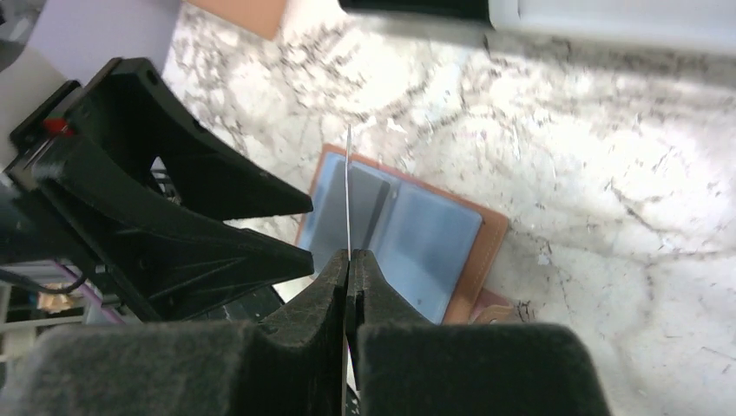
As far as I can tell, the spot at pixel (396, 381) is 0.03 m from the camera.
From where the picture was taken, the spot at pixel (161, 122) is about 0.19 m away.
The estimated depth of the spot at pixel (646, 82) from the camera is 0.16 m.
The camera is separated from the spot at pixel (367, 204) by 0.26 m.
The estimated depth of the spot at pixel (583, 74) from the camera is 0.18 m.
Comparing how far the spot at pixel (61, 220) and the spot at pixel (293, 24) are from the camera, the nearer is the spot at pixel (61, 220).
